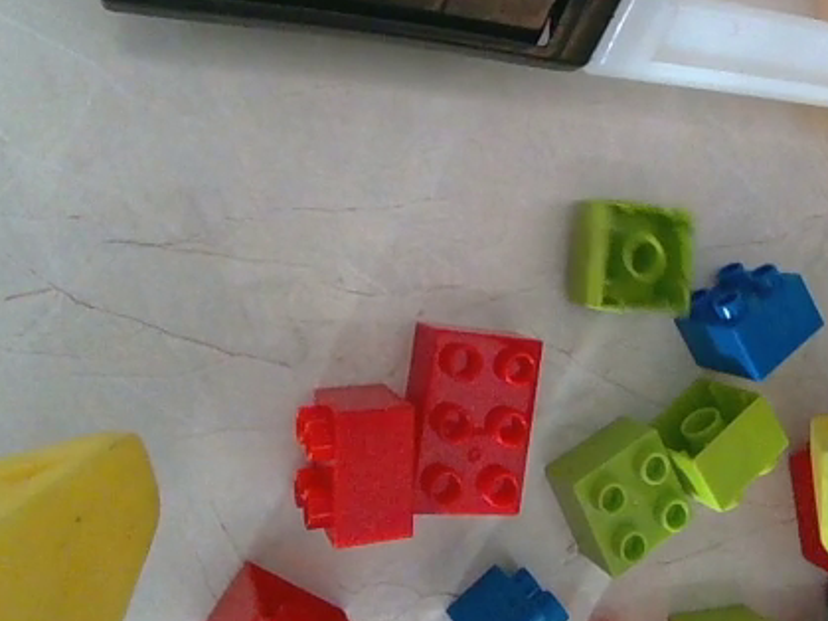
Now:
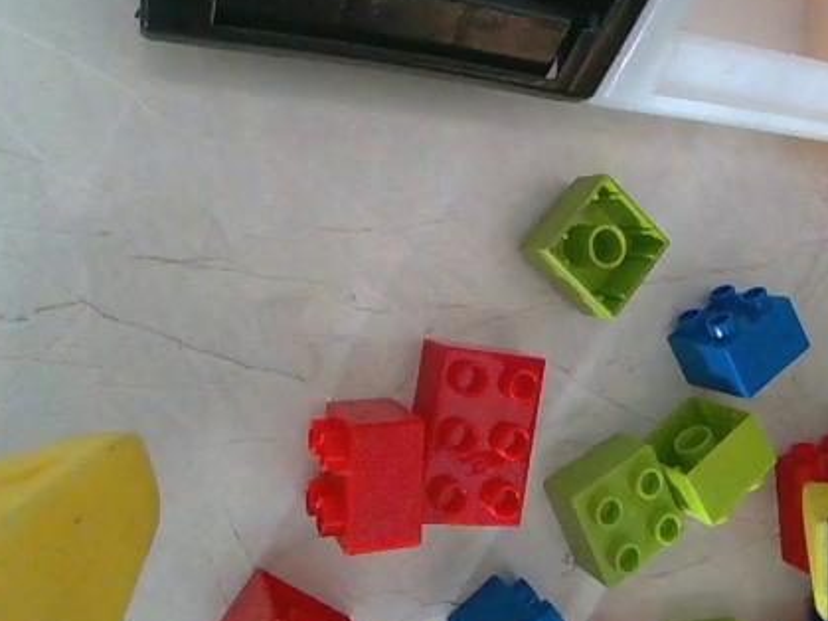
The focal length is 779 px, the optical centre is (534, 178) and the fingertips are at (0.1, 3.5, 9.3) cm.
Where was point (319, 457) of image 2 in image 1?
[306, 446]
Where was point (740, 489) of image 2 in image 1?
[750, 473]
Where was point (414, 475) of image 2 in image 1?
[405, 464]
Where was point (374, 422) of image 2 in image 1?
[363, 409]
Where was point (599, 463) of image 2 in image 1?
[602, 448]
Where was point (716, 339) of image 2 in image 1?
[724, 319]
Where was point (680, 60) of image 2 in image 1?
[680, 24]
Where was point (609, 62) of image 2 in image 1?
[603, 26]
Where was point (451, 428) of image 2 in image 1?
[444, 414]
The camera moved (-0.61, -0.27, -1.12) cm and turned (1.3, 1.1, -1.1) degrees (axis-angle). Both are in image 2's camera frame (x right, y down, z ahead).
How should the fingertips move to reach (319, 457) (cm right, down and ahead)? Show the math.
In image 1: (306, 446)
Lens distortion: small
Corrected for the turn = (306, 446) rotated by (-1.3, -1.1, 1.1) degrees = (282, 463)
Shift in x = 282 - 319 = -37 px
Pixels from centre = 282 - 534 = -252 px
Depth = (focal length * move right - pixels from centre * move ahead) / shift = (779 * (-0.61) - (-252) * (-1.12)) / (-37) = (-475.19 - 282.24) / (-37) = -757.43 / (-37) = 20.5 cm
Right of the camera = (x - centre x) * depth / focal length = (319 - 534) * 20.5 / 779 = -5.7 cm
Down from the camera = (y - centre y) * depth / focal length = (457 - 178) * 20.5 / 779 = 7.3 cm
Offset = (right, down, depth) - fingertips = (-5.7, 7.3, 20.5) - (0.1, 3.5, 9.3) = (-5.8, 3.8, 11.2) cm
Would the fingertips close on that exact spot? no
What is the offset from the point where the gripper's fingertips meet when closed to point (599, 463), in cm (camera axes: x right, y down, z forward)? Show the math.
In image 1: (602, 448)
Lens distortion: small
Corrected for the turn = (602, 448) rotated by (-1.3, -1.1, 1.1) degrees = (582, 469)
Shift in x = 582 - 599 = -17 px
Pixels from centre = 582 - 534 = 48 px
Depth = (focal length * move right - pixels from centre * move ahead) / shift = (779 * (-0.61) - 48 * (-1.12)) / (-17) = (-475.19 - (-53.76)) / (-17) = -421.43 / (-17) = 24.8 cm
Right of the camera = (x - centre x) * depth / focal length = (599 - 534) * 24.8 / 779 = 2.1 cm
Down from the camera = (y - centre y) * depth / focal length = (463 - 178) * 24.8 / 779 = 9.1 cm
Offset = (right, down, depth) - fingertips = (2.1, 9.1, 24.8) - (0.1, 3.5, 9.3) = (2.0, 5.6, 15.5) cm
Would the fingertips close on that exact spot? no
